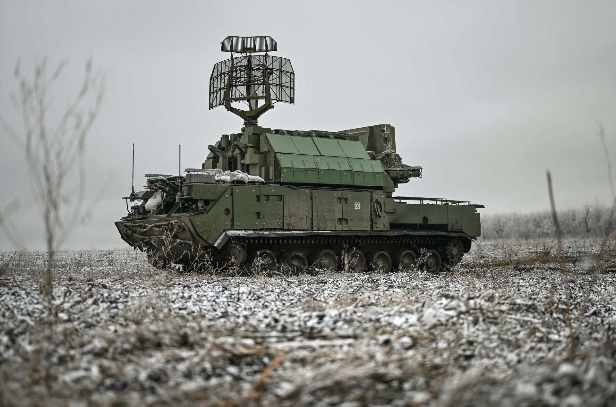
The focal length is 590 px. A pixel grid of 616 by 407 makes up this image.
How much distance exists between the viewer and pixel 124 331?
5371 mm

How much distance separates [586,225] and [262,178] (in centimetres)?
3024

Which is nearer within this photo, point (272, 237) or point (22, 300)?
point (22, 300)

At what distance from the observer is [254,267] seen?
43.8 feet

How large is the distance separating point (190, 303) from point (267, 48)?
10608mm

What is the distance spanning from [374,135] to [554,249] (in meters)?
10.1

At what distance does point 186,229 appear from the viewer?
12.8 m

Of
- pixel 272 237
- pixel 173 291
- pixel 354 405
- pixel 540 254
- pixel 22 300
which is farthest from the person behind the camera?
pixel 540 254

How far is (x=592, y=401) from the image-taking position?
12.6 ft

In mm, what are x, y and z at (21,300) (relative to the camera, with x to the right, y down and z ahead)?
(-3416, 1157, 6992)

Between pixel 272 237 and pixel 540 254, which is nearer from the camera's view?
pixel 272 237

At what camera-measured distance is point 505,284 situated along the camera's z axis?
1116 cm

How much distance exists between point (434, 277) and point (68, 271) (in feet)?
27.9

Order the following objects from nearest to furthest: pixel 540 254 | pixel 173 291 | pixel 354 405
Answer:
1. pixel 354 405
2. pixel 173 291
3. pixel 540 254

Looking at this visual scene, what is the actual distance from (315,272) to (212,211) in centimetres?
287

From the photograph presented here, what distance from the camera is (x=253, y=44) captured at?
16.5 metres

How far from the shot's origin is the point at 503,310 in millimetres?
6852

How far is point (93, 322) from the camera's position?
598 cm

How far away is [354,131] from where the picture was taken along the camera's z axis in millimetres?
18469

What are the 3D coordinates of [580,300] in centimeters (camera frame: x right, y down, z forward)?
(403, 144, 867)

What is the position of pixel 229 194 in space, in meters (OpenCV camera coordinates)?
(-1.79, -0.21, 13.39)

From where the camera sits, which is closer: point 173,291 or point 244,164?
point 173,291

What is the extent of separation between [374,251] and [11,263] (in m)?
9.06
